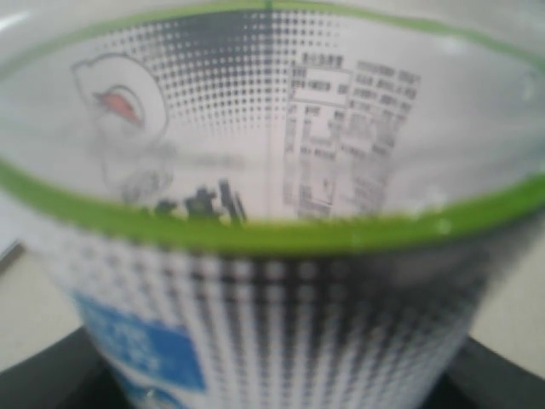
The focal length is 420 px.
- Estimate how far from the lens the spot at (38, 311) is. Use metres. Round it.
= 0.19
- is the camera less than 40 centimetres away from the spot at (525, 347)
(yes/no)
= Yes.
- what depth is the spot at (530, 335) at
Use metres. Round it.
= 0.17
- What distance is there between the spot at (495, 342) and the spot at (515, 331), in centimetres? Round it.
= 1
